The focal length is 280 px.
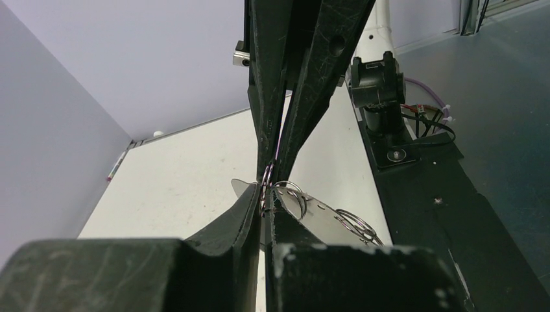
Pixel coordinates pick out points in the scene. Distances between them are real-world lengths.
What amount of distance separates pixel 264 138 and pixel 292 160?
0.065 ft

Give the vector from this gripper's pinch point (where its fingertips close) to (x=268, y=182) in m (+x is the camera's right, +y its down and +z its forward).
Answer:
(0.003, -0.004, 0.001)

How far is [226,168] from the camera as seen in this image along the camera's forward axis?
64.8cm

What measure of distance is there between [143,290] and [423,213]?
17.06 inches

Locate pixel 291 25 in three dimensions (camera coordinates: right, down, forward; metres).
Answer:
(0.009, -0.066, 0.138)

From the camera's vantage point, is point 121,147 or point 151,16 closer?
point 151,16

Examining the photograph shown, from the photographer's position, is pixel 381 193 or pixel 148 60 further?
pixel 148 60

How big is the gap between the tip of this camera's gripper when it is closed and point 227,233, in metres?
0.068

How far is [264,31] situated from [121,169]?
841 millimetres

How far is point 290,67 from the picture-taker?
0.480 ft

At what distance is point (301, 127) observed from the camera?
0.482ft

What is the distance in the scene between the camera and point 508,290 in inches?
11.83

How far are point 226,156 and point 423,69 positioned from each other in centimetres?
49.0

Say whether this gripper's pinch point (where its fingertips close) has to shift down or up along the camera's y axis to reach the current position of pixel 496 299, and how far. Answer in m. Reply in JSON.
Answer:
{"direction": "down", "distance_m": 0.134}

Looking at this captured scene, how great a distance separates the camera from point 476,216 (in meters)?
0.365

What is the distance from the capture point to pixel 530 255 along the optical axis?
0.317 meters

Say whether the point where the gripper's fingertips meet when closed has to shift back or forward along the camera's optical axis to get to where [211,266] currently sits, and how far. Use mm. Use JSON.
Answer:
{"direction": "back", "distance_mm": 106}

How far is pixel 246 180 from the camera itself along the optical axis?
594 mm

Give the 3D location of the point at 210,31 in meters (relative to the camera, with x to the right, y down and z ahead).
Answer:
(-0.161, -0.327, 0.715)

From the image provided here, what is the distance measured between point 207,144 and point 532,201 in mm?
648

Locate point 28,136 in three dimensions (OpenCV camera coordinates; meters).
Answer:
(-0.592, -0.056, 0.669)

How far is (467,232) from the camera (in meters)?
0.356

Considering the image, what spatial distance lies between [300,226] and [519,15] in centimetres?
84.0

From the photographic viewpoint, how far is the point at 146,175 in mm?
761

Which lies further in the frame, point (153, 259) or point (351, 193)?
point (351, 193)

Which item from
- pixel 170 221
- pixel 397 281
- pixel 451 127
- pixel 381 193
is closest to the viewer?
pixel 397 281

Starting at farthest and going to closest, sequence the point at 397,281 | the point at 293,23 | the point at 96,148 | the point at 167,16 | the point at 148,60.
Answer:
the point at 96,148, the point at 148,60, the point at 167,16, the point at 293,23, the point at 397,281
